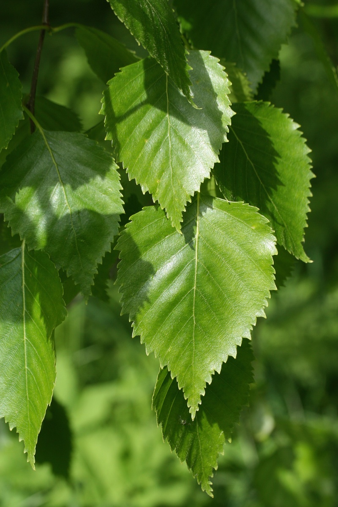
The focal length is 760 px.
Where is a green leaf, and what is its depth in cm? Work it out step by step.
Position in the image: (195, 284)
Opposite edges: (192, 417), (212, 198)
Span in pixels = √((212 - 192)² + (417 - 198)²) = 220 px
Physical span ≈ 5.3 cm
Depth = focal length × physical span / span in pixels = 760 × 5.3 / 220 = 18.3 cm
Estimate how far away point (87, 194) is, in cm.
18.5
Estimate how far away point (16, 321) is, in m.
0.19
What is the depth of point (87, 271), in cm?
17.9
